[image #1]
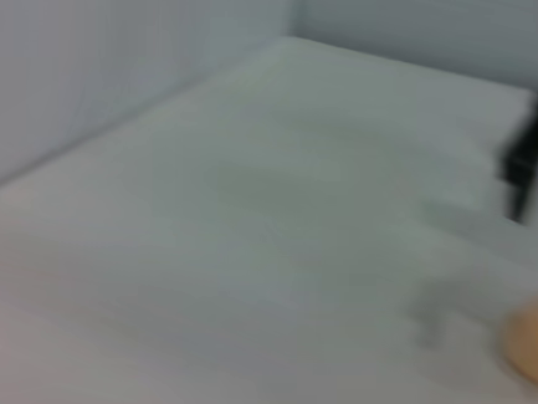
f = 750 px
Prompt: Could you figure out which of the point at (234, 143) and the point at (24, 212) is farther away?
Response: The point at (234, 143)

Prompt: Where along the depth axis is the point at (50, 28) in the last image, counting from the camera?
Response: 56 centimetres

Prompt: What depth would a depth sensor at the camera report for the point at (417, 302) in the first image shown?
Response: 48 centimetres

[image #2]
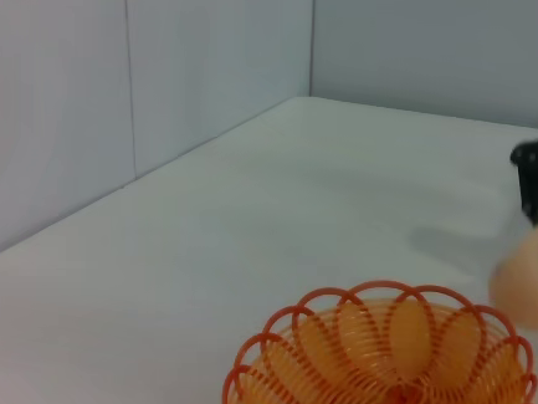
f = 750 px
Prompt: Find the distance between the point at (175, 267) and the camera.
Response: 54 centimetres

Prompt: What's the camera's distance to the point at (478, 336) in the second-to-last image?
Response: 46 centimetres

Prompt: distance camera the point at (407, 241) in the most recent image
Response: 60 centimetres

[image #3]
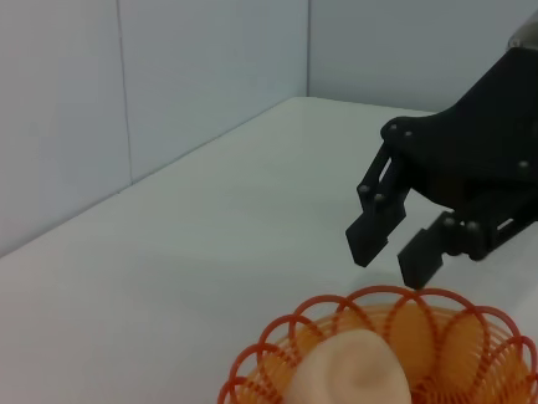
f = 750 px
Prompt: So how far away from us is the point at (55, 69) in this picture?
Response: 56 centimetres

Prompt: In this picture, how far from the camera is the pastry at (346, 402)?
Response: 33 centimetres

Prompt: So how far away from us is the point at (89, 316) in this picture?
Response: 48 centimetres

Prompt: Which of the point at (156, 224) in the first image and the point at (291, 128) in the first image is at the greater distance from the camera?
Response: The point at (291, 128) in the first image

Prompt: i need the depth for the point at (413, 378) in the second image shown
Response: 41 centimetres

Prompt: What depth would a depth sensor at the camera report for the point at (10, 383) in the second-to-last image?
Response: 42 centimetres

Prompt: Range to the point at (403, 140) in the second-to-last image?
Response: 83 centimetres

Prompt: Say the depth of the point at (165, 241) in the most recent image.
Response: 58 centimetres

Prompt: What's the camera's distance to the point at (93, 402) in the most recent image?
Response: 40 centimetres

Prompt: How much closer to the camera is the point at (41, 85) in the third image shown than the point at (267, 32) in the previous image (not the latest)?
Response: 31 centimetres

